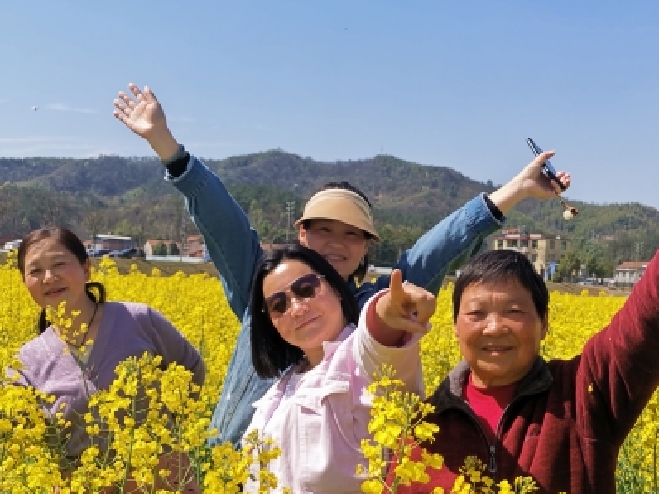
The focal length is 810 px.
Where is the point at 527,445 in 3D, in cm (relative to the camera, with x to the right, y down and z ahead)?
(50, 50, 200)

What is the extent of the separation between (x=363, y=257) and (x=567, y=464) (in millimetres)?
1298

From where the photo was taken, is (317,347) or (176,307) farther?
(176,307)

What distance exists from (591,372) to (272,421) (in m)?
0.85

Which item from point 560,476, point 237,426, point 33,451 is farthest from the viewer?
point 237,426

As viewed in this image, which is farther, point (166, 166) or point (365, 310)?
point (166, 166)

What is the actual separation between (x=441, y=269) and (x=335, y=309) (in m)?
1.04

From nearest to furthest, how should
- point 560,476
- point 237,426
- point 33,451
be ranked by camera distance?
point 560,476 < point 33,451 < point 237,426

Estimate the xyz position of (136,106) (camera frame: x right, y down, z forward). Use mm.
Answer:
(-763, -548, 3254)

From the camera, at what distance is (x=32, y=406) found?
94.5 inches

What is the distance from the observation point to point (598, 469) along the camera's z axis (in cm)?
196

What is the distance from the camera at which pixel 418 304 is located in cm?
195

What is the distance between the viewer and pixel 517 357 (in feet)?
6.80

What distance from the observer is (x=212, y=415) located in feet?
9.96

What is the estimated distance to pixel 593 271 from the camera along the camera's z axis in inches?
2897

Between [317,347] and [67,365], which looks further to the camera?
[67,365]

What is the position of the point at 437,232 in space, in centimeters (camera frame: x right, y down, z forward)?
(44, -5, 331)

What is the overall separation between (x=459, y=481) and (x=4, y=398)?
1.44 metres

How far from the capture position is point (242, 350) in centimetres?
300

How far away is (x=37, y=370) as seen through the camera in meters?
2.98

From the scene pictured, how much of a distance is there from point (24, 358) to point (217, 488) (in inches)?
60.8

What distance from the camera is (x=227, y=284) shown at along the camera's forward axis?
325 cm

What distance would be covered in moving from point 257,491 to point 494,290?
79cm
